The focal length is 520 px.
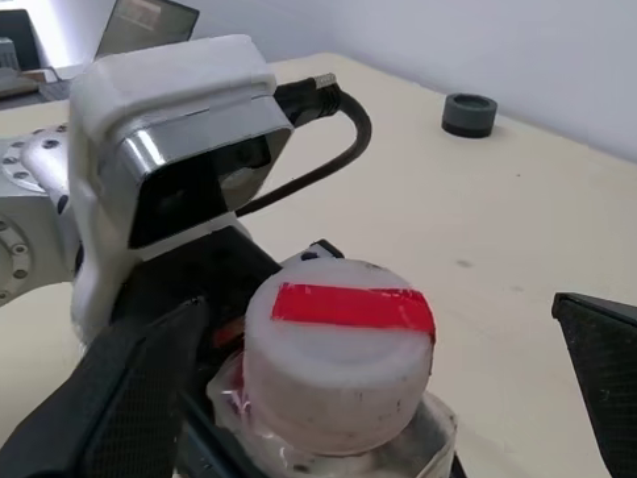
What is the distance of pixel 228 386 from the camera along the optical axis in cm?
11.9

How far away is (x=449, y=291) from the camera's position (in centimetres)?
37.4

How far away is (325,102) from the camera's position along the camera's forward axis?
166 mm

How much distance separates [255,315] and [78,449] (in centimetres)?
5.0

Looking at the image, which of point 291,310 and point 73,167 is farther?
point 73,167

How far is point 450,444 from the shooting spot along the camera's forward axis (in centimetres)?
12.0

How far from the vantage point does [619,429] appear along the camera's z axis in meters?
0.080

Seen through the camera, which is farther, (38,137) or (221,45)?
(38,137)

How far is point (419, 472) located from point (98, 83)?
0.110 metres

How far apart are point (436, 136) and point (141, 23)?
2.354 feet

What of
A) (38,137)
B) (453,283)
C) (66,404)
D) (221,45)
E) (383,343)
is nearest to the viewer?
(66,404)

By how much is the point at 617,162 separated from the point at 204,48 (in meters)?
0.595

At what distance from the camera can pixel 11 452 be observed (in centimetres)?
5.8

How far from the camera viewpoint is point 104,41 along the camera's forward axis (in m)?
1.130

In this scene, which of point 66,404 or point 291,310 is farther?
point 291,310

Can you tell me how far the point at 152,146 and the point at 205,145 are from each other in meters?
0.012

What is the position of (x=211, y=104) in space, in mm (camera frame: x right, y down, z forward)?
(-25, -31, 123)

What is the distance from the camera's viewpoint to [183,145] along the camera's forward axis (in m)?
0.114

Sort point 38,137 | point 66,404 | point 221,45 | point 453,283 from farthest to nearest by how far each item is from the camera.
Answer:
point 453,283, point 38,137, point 221,45, point 66,404

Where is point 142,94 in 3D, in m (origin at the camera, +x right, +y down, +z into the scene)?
(-0.038, -0.031, 0.113)

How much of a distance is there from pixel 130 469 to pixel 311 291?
0.165 ft

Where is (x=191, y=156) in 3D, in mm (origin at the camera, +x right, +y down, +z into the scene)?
(-27, -18, 114)

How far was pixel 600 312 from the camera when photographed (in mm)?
87
